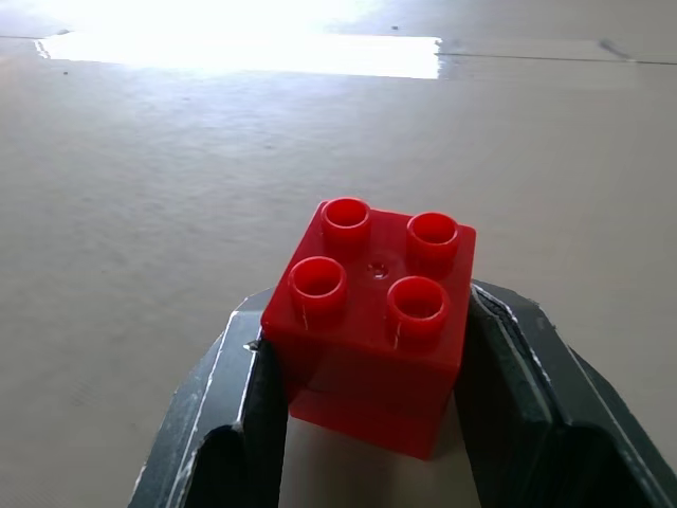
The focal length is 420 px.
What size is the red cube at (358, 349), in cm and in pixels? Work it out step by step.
Actual size ≈ 4.6 cm
Opposite edges: (332, 428), (403, 215)
Apparent size = √((403 - 332)² + (428 - 215)²) = 225 px
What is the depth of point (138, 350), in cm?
10.6
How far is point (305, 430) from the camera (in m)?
0.09
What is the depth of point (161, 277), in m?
0.12
